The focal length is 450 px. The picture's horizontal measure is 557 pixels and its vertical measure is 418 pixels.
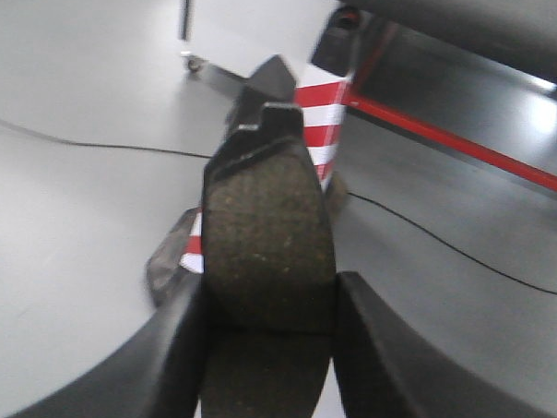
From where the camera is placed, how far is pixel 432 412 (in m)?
0.07

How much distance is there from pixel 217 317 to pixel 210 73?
1971 mm

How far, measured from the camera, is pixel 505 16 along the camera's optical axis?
0.89 metres

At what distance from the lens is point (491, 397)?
0.245ft

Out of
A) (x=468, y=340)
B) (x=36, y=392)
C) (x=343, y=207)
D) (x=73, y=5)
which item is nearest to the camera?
(x=36, y=392)

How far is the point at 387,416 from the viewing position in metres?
0.08

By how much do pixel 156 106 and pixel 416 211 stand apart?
1.06 meters

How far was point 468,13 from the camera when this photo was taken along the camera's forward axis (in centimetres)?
90.5

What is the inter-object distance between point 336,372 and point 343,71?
1095mm

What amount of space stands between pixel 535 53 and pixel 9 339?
1.29 m

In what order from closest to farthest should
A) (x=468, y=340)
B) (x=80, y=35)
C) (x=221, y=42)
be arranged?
(x=468, y=340) < (x=221, y=42) < (x=80, y=35)

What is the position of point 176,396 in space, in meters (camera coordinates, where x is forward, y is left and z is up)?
(0.092, 0.020, -0.037)

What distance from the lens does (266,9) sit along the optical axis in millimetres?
1591

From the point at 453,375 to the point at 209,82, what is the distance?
1.95 metres

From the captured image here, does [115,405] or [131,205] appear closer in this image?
[115,405]

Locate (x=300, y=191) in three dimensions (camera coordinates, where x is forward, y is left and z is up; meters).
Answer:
(0.119, -0.006, 0.005)

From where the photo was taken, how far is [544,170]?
1.95 metres

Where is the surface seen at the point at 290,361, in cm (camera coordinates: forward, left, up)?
(12.3, -0.3, -4.0)

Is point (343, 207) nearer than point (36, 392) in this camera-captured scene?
No

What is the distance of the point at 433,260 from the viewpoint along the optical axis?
1523mm

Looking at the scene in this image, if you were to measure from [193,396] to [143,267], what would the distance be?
121.0 cm

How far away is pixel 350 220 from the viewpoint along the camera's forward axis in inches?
62.02

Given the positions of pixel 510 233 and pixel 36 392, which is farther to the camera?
pixel 510 233
